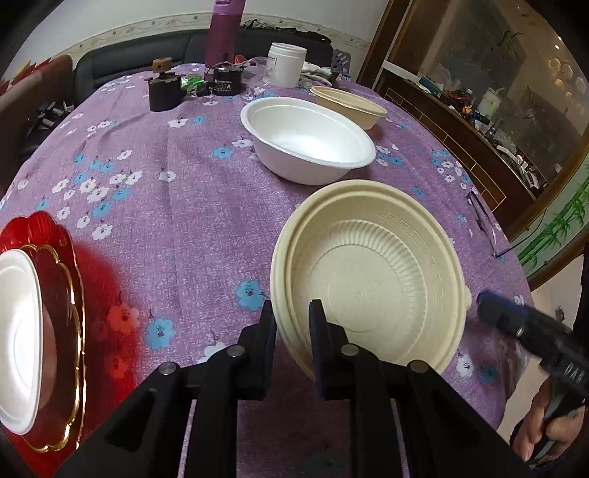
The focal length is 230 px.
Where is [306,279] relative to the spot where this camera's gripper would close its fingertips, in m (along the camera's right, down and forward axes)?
(0.009, -0.013, 0.019)

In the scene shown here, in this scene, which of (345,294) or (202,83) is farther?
(202,83)

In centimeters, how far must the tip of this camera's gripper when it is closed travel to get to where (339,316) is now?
3.8

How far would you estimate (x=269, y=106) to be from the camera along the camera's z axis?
0.239 m

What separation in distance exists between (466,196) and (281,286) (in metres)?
0.423

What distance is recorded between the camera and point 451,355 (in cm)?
11.0

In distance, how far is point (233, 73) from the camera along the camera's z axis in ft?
1.040

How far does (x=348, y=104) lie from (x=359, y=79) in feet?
5.075

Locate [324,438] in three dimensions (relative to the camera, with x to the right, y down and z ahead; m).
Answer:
(0.020, 0.124, 0.107)

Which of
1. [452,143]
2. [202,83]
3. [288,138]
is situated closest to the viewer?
[288,138]

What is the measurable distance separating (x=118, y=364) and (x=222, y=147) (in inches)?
9.63

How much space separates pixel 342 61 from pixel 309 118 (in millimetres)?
410

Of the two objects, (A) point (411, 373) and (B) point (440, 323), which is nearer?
(A) point (411, 373)

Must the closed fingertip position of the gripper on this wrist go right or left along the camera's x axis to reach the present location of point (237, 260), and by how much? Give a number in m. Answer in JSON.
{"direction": "left", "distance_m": 0.042}

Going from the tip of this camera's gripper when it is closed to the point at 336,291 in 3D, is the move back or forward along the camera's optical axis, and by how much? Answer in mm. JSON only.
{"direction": "forward", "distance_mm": 24}

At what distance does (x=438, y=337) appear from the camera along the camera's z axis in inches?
5.00

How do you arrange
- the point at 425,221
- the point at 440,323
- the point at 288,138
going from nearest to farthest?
the point at 440,323 → the point at 425,221 → the point at 288,138

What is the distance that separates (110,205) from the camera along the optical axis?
0.164 metres

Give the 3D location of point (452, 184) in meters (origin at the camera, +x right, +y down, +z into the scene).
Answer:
(0.309, -0.122, 0.349)

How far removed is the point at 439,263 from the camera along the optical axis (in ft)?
0.503

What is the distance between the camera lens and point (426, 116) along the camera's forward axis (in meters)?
0.887

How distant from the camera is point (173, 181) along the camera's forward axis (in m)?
0.199

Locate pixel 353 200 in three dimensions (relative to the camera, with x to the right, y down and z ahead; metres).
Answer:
(0.042, -0.033, 0.154)

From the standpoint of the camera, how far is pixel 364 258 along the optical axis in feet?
0.553

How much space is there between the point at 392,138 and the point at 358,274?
14.28 inches

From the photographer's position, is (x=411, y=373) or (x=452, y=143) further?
(x=452, y=143)

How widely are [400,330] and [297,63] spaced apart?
1.744 feet
